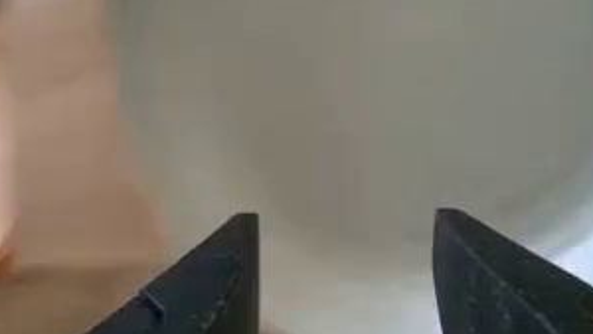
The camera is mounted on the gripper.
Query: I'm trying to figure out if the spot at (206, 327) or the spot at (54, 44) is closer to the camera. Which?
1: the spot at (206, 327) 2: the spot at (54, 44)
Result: 1
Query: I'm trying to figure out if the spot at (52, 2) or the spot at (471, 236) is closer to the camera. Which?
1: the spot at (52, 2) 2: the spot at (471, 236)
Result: 2
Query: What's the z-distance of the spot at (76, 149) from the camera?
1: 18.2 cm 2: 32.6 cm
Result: 2
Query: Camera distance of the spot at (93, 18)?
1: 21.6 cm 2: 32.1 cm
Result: 2
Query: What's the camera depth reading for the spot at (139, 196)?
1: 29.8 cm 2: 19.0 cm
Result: 1
